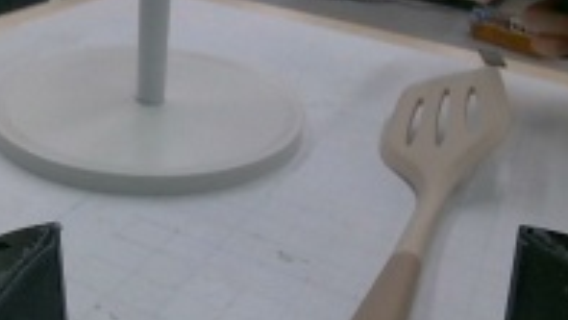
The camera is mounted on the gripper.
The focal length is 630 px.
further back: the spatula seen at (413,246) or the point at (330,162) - The point at (330,162).
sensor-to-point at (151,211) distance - 13 inches.
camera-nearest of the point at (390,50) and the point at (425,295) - The point at (425,295).
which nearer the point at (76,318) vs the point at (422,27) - The point at (76,318).
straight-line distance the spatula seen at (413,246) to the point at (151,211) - 5 inches.
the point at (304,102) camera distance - 19 inches.
